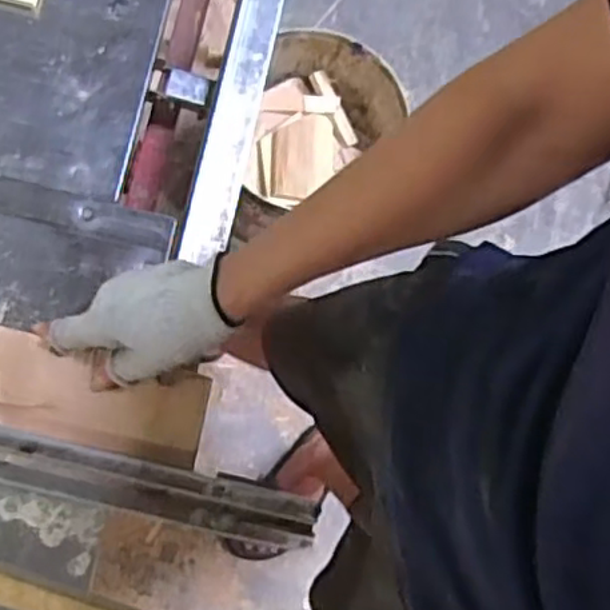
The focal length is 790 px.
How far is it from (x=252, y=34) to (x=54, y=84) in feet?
0.622

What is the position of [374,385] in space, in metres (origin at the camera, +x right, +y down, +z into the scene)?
(0.049, 0.059, 0.632)

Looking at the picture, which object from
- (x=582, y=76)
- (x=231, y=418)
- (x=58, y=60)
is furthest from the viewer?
(x=231, y=418)

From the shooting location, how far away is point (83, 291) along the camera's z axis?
64.0cm

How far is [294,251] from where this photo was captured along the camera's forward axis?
514 millimetres

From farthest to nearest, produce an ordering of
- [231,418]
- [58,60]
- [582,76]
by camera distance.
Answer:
1. [231,418]
2. [58,60]
3. [582,76]

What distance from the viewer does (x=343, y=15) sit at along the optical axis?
146.7cm

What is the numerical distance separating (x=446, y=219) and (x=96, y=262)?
0.302 meters

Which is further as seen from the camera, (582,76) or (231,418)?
(231,418)

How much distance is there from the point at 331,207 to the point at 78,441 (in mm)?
280

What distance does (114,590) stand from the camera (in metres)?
1.230

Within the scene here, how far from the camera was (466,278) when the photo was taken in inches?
23.20

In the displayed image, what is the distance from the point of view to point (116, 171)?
664mm

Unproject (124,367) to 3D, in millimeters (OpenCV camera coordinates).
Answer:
(-140, 48, 602)

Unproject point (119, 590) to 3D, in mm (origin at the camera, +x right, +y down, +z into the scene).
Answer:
(-289, 434, 1232)

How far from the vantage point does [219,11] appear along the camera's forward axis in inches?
56.16

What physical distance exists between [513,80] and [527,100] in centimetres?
1.4

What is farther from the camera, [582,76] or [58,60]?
[58,60]

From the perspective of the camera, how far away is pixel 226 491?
24.07 inches

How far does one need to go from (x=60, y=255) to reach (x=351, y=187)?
0.918 ft

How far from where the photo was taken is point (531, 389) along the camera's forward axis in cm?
41.4

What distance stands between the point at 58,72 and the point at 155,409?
0.308 meters
